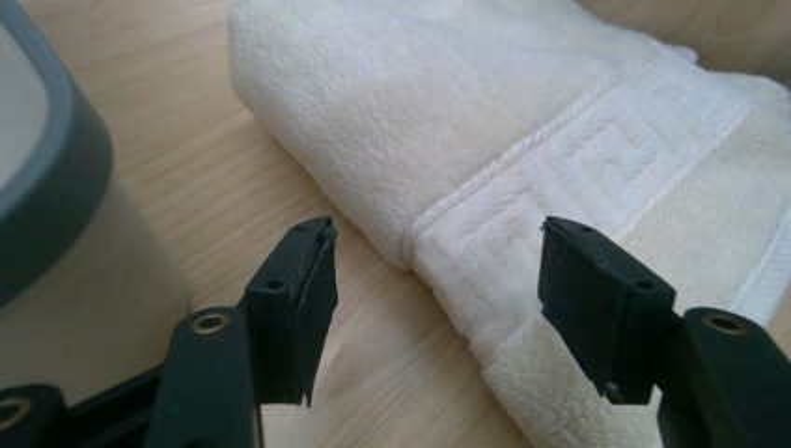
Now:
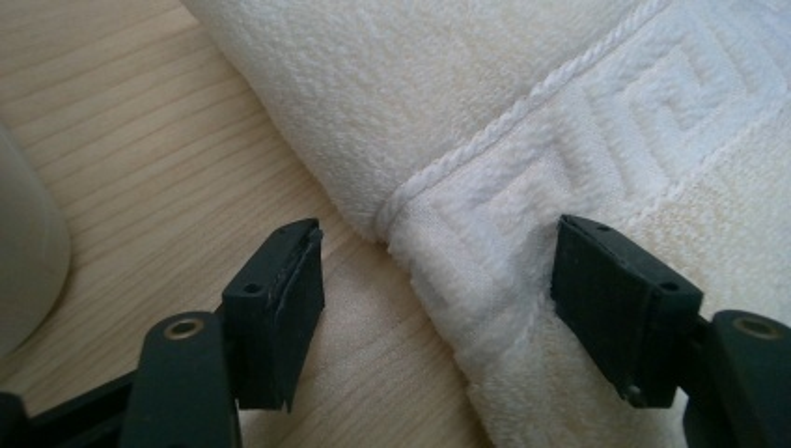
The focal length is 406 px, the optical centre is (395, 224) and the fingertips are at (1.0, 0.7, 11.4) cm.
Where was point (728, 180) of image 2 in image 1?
[663, 220]
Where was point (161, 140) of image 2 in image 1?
[239, 212]
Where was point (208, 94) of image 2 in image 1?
[270, 175]
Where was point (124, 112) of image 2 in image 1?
[211, 193]
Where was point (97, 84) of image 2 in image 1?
[191, 173]
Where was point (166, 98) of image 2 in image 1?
[241, 179]
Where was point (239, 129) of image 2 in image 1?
[295, 200]
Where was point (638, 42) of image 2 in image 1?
[579, 122]
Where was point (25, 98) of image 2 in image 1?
[144, 186]
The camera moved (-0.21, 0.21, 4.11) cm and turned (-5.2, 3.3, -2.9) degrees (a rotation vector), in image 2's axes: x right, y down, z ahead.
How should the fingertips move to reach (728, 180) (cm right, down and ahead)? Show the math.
Same point in image 1: (663, 220)
Lens distortion: small
Without the rotation = (663, 220) rotated by (5.2, -3.3, 2.9) degrees = (632, 196)
Shift in x = 632 − 728 = -96 px
Pixels from centre = 632 − 395 = 237 px
Depth = (focal length × move right − pixels from centre × move ahead) ÷ shift = (406 × (-0.21) − 237 × 4.11) ÷ (-96) = (-85.26 − 974.07) ÷ (-96) = -1059.33 ÷ (-96) = 11.0 cm
Right of the camera = (x − centre x) × depth ÷ focal length = (728 − 395) × 11.0 ÷ 406 = 9.0 cm
Down from the camera = (y − centre y) × depth ÷ focal length = (180 − 224) × 11.0 ÷ 406 = -1.2 cm
From the fingertips = (right, down, depth) − fingertips = (9.0, -1.2, 11.0) − (1.0, 0.7, 11.4) = (8.0, -1.9, -0.4) cm
Between the fingers? no
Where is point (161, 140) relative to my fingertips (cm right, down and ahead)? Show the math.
Same point in image 1: (239, 212)
Lens distortion: small
Without the rotation = (239, 212) rotated by (5.2, -3.3, 2.9) degrees = (212, 165)
Shift in x = 212 − 161 = 51 px
Pixels from centre = 212 − 395 = -183 px
Depth = (focal length × move right − pixels from centre × move ahead) ÷ shift = (406 × (-0.21) − (-183) × 4.11) ÷ 51 = (-85.26 − (-752.13)) ÷ 51 = 666.87 ÷ 51 = 13.1 cm
Right of the camera = (x − centre x) × depth ÷ focal length = (161 − 395) × 13.1 ÷ 406 = -7.6 cm
Down from the camera = (y − centre y) × depth ÷ focal length = (140 − 224) × 13.1 ÷ 406 = -2.7 cm
From the fingertips = (right, down, depth) − fingertips = (-7.6, -2.7, 13.1) − (1.0, 0.7, 11.4) = (-8.6, -3.4, 1.7) cm
Between the fingers? no
